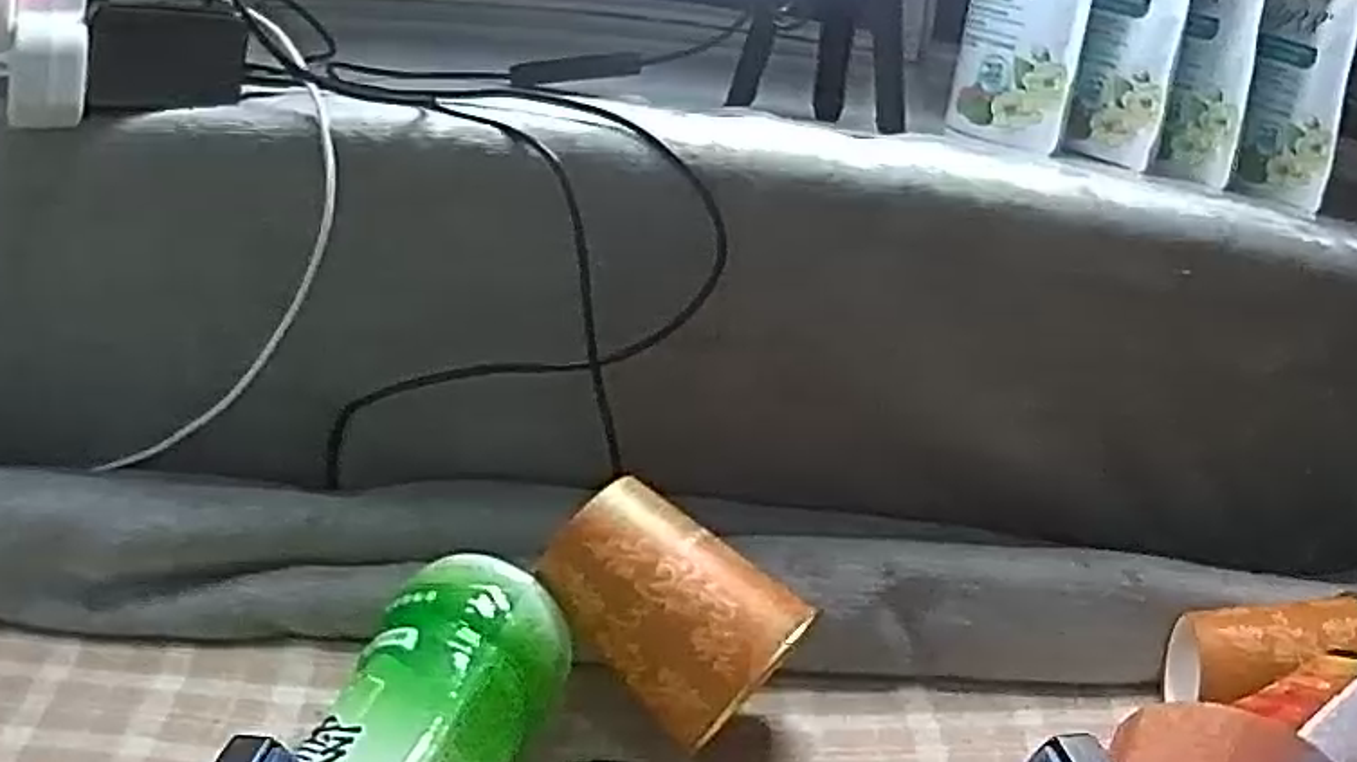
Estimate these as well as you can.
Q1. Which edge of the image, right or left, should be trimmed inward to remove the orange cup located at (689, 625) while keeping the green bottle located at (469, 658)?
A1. right

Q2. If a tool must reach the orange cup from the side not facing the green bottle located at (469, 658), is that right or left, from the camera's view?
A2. right

